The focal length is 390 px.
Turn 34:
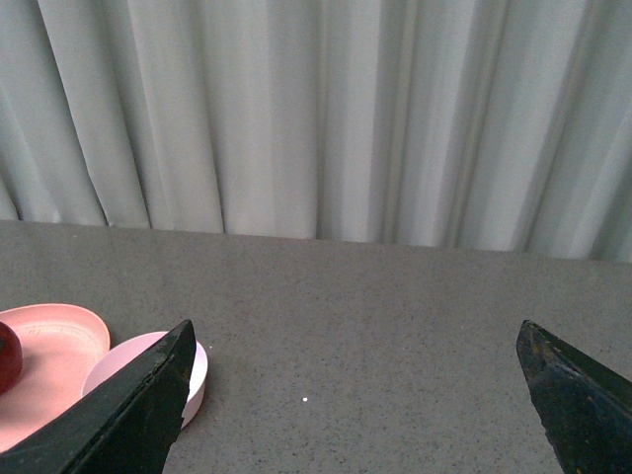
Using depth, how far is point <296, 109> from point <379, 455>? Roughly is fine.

about 19 in

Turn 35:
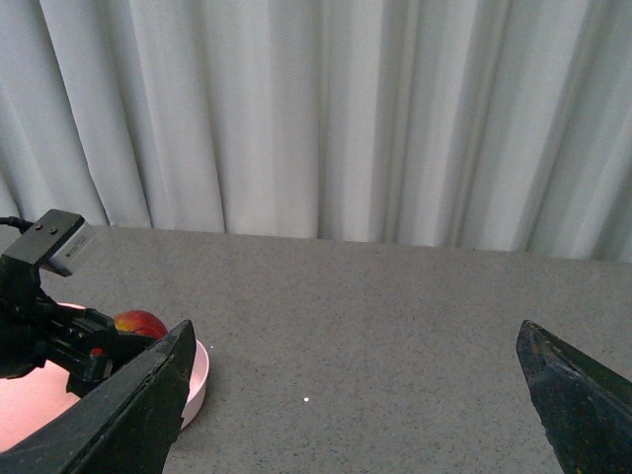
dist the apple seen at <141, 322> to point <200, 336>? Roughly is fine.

about 5 in

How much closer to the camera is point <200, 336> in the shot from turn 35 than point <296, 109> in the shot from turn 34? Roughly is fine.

4 in

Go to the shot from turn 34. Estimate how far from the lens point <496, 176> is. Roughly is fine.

about 26 in

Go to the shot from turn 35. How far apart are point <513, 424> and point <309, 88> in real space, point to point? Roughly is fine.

about 20 in

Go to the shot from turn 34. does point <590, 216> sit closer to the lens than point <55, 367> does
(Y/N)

N

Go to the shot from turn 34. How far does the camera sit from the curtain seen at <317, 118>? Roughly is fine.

about 25 in

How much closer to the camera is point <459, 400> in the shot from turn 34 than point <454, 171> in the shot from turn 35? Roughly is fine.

9 in

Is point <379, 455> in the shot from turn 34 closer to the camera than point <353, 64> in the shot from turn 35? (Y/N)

Y

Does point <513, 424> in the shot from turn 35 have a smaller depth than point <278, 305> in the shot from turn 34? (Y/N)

Y

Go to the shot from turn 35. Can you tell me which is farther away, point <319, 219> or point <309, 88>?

point <319, 219>

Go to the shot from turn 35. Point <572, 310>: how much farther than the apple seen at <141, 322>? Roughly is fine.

about 7 in

